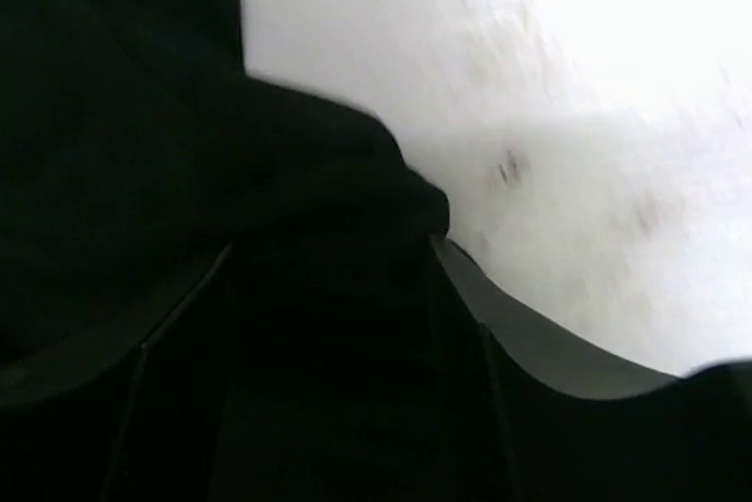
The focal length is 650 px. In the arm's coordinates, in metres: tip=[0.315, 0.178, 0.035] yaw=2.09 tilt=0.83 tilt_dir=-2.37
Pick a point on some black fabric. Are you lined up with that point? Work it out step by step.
Black fabric: pixel (49, 126)
Going straight down, the gripper lands at: (342, 245)
Gap right in the picture ≈ -0.079 m
Gap up in the picture ≈ 0.030 m
Picture right, in the arm's axes = (cos(yaw), sin(yaw)) = (cos(2.09), sin(2.09)) = (-0.496, 0.868)
Picture up, in the arm's axes = (-sin(yaw), cos(yaw)) = (-0.868, -0.496)
Move = gap right × picture right + gap up × picture up = -0.079 × (-0.496, 0.868) + 0.030 × (-0.868, -0.496) = (0.013, -0.083) m
New position = tip + move = (0.315, 0.178) + (0.013, -0.083) = (0.328, 0.095) m
Length of the move = √(0.013² + (-0.083)²) = 0.084 m
Lined up (within 0.02 m)? 0.084 ≥ 0.02, so no
